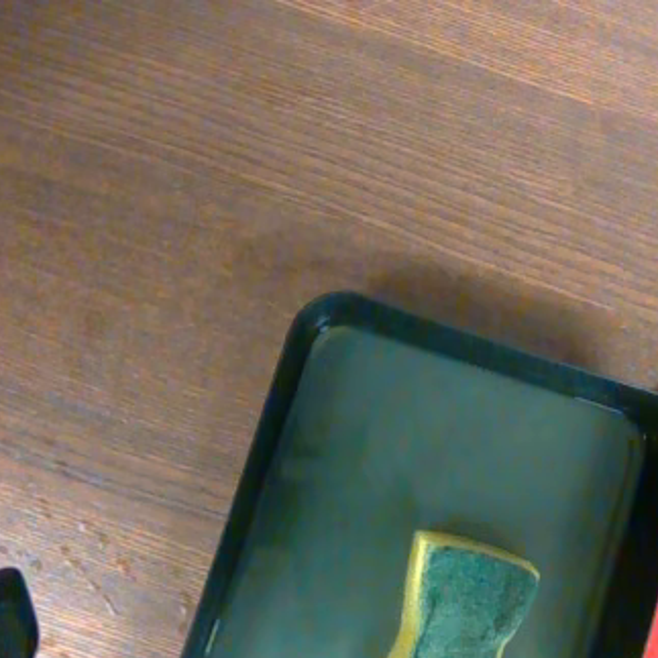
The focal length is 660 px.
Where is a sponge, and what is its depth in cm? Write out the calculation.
Location: (469, 591)
Edges: (399, 626), (499, 655)
Size in the image = √((499 − 399)² + (655 − 626)²) = 104 px
Real size ≈ 4.5 cm
Distance from the camera = focal length × real size ÷ size in the image = 660 × 4.5 ÷ 104 = 28.6 cm
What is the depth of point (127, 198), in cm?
33.9
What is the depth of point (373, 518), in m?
0.319
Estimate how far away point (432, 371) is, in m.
0.329
